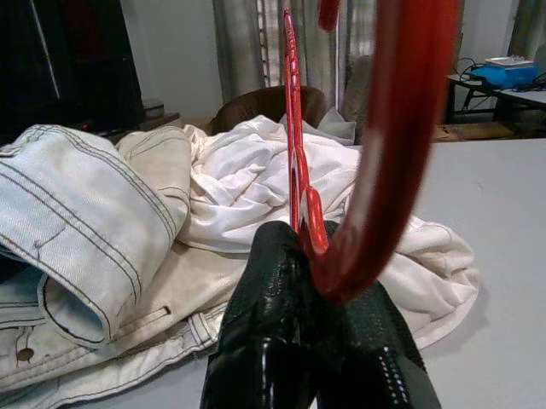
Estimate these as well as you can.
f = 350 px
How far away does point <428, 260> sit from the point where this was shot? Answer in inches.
Estimated at 11.3 inches.

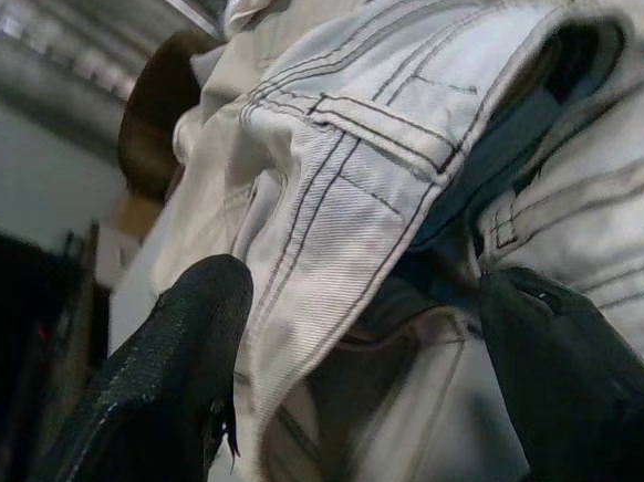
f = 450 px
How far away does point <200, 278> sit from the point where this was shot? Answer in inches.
Estimated at 3.4 inches.

